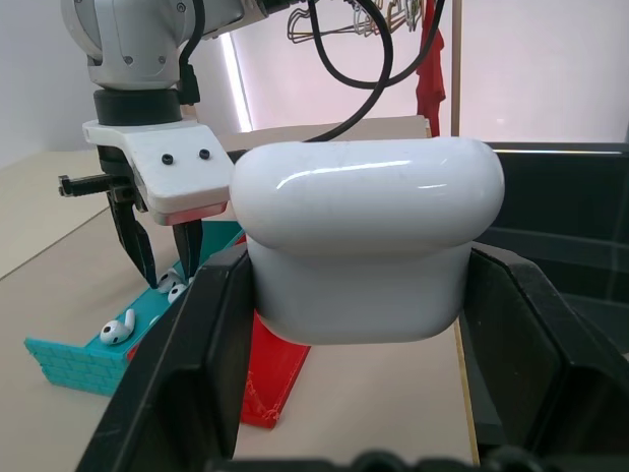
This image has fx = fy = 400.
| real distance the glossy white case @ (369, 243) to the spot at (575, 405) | 42 millimeters. |
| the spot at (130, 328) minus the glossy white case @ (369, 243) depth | 175 millimeters. |
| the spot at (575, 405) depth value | 61 millimeters. |
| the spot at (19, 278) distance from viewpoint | 357 millimeters. |
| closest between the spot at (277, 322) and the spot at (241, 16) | The spot at (277, 322). |
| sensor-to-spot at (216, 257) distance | 89 millimeters. |
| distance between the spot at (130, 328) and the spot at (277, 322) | 197 millimeters. |
